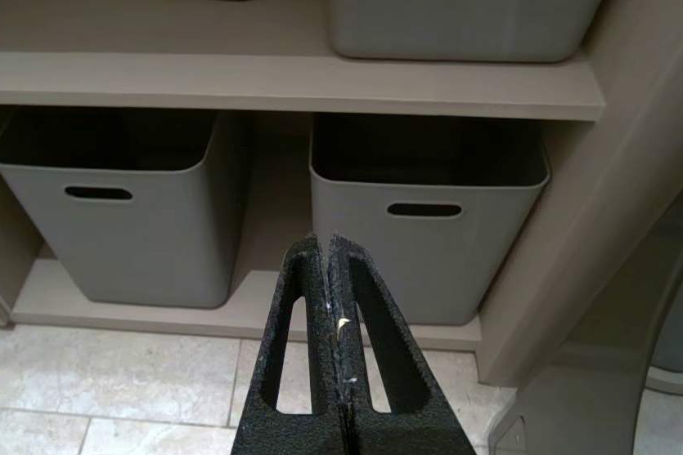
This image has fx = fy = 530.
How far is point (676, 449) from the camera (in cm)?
32.6
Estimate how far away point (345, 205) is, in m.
0.581
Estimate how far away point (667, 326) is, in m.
0.345
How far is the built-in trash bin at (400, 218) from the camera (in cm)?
58.3
